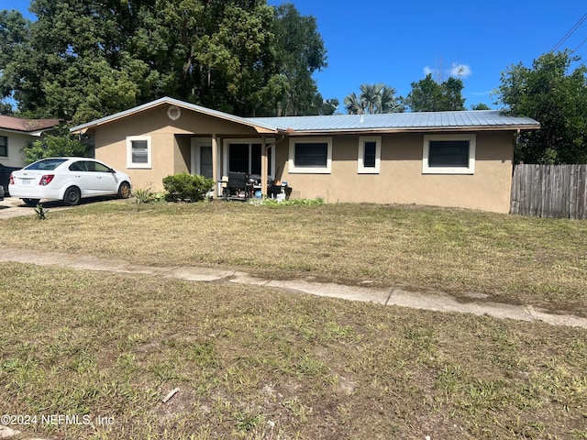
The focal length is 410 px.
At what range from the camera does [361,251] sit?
22.9 feet

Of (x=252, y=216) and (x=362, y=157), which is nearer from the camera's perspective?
(x=252, y=216)

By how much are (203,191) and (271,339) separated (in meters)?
10.9

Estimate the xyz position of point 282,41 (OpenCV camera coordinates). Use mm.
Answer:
(-841, -14222, 32594)

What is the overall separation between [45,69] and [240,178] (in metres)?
17.0

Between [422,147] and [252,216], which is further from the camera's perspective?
[422,147]

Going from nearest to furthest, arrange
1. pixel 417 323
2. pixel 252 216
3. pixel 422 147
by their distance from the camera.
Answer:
1. pixel 417 323
2. pixel 252 216
3. pixel 422 147

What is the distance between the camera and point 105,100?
20.6 m

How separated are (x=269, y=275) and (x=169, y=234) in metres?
3.70

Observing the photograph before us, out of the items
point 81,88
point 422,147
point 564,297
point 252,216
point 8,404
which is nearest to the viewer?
point 8,404

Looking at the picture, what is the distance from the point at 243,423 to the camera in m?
2.38

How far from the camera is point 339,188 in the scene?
14.4 metres

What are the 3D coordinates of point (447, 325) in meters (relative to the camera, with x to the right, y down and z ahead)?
(1.40, 0.96, 3.72)

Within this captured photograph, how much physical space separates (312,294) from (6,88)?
2953 cm

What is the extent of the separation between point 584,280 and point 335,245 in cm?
375

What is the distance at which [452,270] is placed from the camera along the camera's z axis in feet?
18.8

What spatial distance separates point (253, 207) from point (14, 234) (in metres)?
6.08

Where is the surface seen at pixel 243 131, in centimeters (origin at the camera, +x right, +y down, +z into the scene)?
(-176, -311, 1437)

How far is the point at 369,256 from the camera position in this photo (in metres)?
6.63

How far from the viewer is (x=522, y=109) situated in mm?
13992

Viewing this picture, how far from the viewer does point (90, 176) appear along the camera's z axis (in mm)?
13336

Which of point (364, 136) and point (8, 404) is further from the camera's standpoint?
point (364, 136)

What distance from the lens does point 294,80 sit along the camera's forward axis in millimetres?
34281
